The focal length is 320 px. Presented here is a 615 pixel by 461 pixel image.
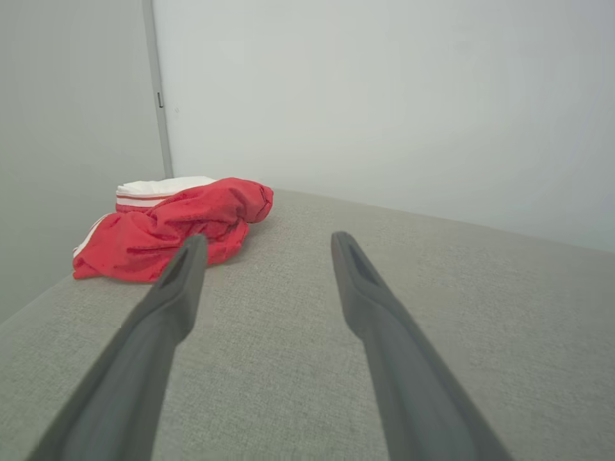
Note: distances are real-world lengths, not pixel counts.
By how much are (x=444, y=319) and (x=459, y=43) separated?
50.1cm

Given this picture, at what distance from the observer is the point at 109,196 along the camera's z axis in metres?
0.655

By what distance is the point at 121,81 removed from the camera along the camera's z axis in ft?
2.039

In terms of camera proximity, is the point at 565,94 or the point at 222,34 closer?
the point at 565,94

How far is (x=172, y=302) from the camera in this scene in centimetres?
7.7

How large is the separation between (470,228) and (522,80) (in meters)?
0.294

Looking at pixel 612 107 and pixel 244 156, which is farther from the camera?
pixel 244 156

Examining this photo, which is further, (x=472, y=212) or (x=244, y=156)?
(x=244, y=156)

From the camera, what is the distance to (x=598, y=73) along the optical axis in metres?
0.511

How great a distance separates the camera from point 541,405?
0.232m

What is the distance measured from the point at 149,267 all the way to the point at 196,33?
59.9 cm

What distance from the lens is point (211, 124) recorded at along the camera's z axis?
751mm

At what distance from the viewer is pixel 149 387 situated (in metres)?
0.064

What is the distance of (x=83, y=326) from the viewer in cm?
26.3

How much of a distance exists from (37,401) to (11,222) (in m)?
0.414

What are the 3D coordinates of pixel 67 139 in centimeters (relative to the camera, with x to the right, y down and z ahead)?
(-44.3, -16.8, 53.6)

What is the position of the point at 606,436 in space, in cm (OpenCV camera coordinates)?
(20.4, 14.0, 21.5)

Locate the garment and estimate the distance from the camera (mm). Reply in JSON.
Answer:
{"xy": [176, 223], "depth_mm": 307}
